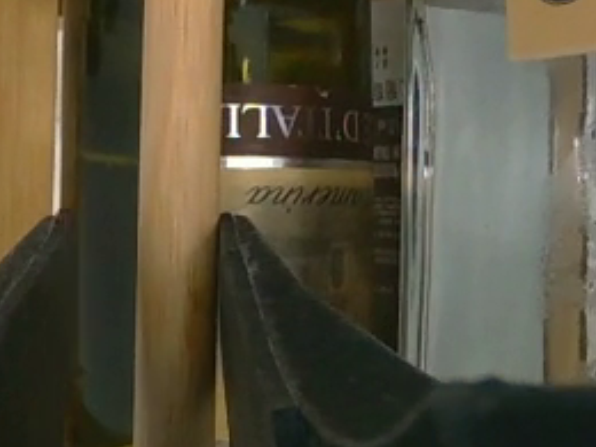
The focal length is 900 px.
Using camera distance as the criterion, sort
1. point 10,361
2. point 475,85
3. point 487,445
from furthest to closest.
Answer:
point 475,85, point 10,361, point 487,445

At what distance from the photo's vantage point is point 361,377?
8.6 centimetres

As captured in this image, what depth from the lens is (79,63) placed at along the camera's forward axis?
0.678 feet

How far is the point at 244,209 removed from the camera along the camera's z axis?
18.4cm

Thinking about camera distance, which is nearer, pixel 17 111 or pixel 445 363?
pixel 445 363

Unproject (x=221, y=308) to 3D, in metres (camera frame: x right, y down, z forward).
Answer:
(-0.012, 0.012, 0.134)

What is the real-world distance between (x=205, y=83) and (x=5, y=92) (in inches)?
3.74

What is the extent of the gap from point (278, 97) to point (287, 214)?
0.079ft

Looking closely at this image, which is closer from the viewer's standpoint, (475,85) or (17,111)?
(475,85)

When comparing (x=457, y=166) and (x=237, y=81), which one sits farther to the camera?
(x=237, y=81)

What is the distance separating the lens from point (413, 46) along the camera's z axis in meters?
0.157

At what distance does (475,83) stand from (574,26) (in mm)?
20

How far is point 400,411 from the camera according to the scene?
3.03 inches

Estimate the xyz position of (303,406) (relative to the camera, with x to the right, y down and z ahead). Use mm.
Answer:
(0, 15, 77)

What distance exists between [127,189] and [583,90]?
0.350 ft

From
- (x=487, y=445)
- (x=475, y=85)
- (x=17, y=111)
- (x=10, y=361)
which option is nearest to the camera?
(x=487, y=445)

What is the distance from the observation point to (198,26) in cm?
13.5

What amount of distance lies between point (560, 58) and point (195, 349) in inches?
2.71

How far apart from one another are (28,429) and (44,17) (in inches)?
5.49

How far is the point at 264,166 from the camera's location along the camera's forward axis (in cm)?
18.6

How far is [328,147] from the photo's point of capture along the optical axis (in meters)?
0.193

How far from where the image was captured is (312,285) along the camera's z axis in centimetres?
19.1

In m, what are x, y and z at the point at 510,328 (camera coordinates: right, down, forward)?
(0.032, 0.016, 0.147)
